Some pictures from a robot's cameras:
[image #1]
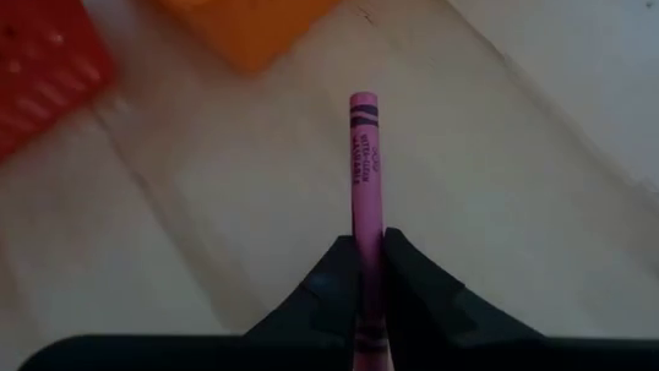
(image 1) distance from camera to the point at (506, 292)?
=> roughly 12.6 centimetres
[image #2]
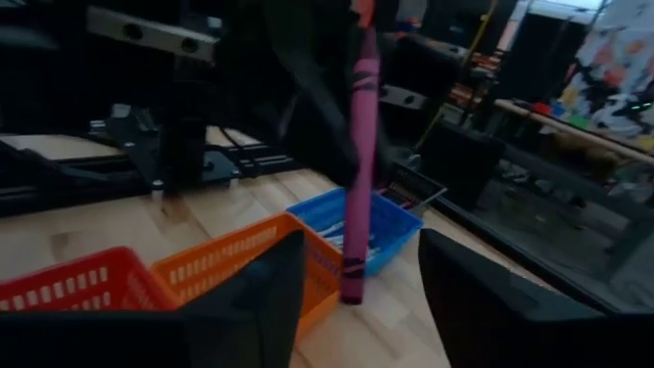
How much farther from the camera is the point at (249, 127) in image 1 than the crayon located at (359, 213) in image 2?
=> 3.2 centimetres
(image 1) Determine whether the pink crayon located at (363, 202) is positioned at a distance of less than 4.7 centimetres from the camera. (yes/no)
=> no
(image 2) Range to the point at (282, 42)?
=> roughly 12.9 centimetres
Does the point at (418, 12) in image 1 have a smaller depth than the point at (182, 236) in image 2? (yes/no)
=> yes
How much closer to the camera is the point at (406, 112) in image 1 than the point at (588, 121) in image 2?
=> 230.4 centimetres
